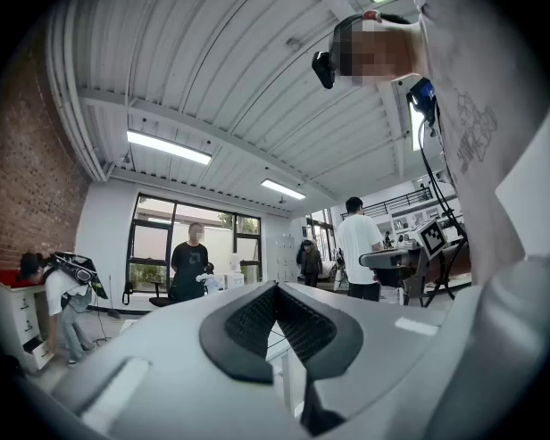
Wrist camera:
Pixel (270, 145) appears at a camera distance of 201.3 cm.
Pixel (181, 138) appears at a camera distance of 163.2 cm.
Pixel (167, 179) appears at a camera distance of 256.1 cm.
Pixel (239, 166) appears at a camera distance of 249.0 cm.
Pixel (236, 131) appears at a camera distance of 169.7 cm.
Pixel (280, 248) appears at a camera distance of 403.4 cm.
